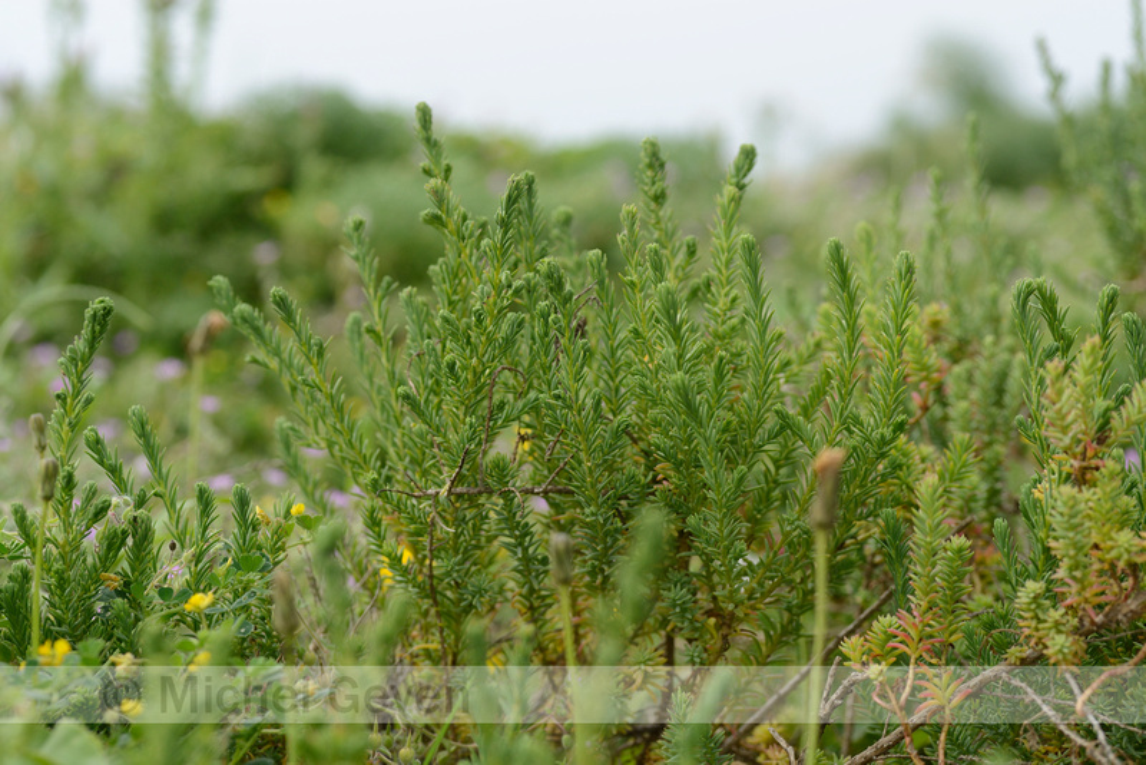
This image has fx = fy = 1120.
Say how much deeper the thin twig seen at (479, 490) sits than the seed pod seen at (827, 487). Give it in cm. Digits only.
6.6

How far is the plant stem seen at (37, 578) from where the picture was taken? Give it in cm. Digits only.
25.5

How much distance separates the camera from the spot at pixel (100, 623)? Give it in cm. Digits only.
28.5

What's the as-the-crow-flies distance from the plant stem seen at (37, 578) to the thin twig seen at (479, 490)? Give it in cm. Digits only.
10.8

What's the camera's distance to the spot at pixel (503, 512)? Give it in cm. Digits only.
30.5

